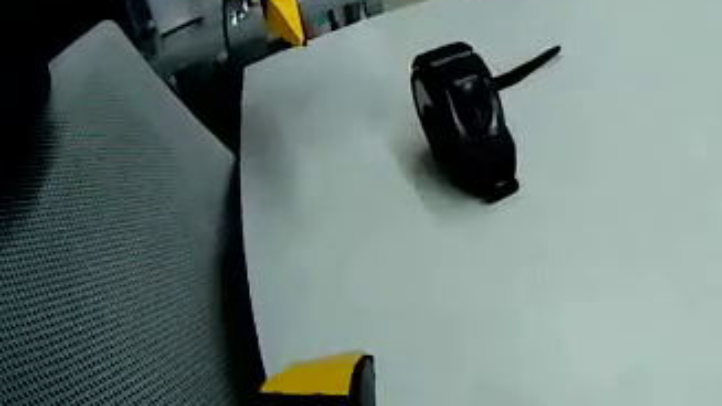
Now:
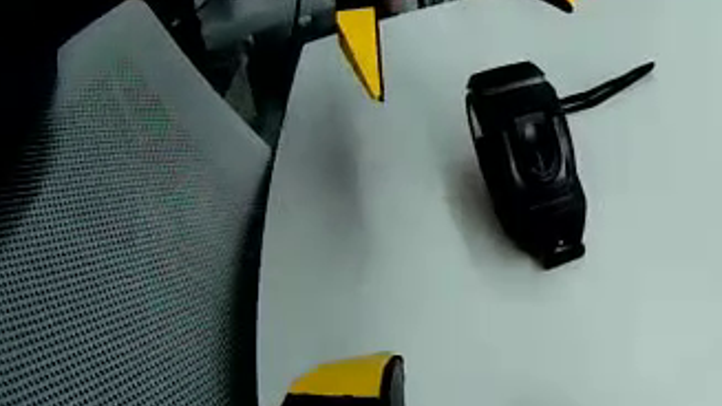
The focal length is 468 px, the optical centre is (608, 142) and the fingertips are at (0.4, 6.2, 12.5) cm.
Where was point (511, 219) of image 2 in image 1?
[455, 169]
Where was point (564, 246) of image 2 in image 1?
[502, 182]
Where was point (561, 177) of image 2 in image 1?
[494, 126]
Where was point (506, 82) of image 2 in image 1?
[445, 56]
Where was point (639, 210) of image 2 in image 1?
[568, 172]
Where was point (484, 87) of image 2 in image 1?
[428, 61]
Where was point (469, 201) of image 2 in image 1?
[417, 165]
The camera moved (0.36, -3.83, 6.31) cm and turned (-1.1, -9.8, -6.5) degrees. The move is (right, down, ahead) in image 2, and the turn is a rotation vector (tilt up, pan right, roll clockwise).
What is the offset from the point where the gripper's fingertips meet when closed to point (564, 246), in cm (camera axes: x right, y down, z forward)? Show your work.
Match in image 1: (502, 182)
Lens distortion: small
Corrected for the turn = (502, 182) rotated by (1.1, 9.8, 6.5) degrees = (580, 165)
Disparity in y = 165 - 246 = -81 px
Pixels from centre = 165 - 142 = 23 px
Depth = (focal length × move down - pixels from centre × move ahead) / disparity = (468 × (-3.83) - 23 × 6.31) / (-81) = (-1792.44 - 145.13) / (-81) = -1937.57 / (-81) = 23.9 cm
Right of the camera = (x - centre x) × depth / focal length = (564 - 608) × 23.9 / 468 = -2.2 cm
Down from the camera = (y - centre y) × depth / focal length = (246 - 142) × 23.9 / 468 = 5.3 cm
Offset = (right, down, depth) - fingertips = (-2.2, 5.3, 23.9) - (0.4, 6.2, 12.5) = (-2.6, -0.9, 11.4) cm
If I closed now, would that point be between the fingertips? no
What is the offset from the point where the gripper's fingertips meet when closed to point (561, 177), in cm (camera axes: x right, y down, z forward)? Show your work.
Match in image 1: (494, 126)
Lens distortion: small
Corrected for the turn = (494, 126) rotated by (1.1, 9.8, 6.5) degrees = (579, 110)
Disparity in y = 110 - 177 = -67 px
Pixels from centre = 110 - 142 = -32 px
Depth = (focal length × move down - pixels from centre × move ahead) / disparity = (468 × (-3.83) - (-32) × 6.31) / (-67) = (-1792.44 - (-201.92)) / (-67) = -1590.52 / (-67) = 23.7 cm
Right of the camera = (x - centre x) × depth / focal length = (561 - 608) × 23.7 / 468 = -2.4 cm
Down from the camera = (y - centre y) × depth / focal length = (177 - 142) × 23.7 / 468 = 1.8 cm
Offset = (right, down, depth) - fingertips = (-2.4, 1.8, 23.7) - (0.4, 6.2, 12.5) = (-2.8, -4.4, 11.2) cm
If I closed now, would that point be between the fingertips? no
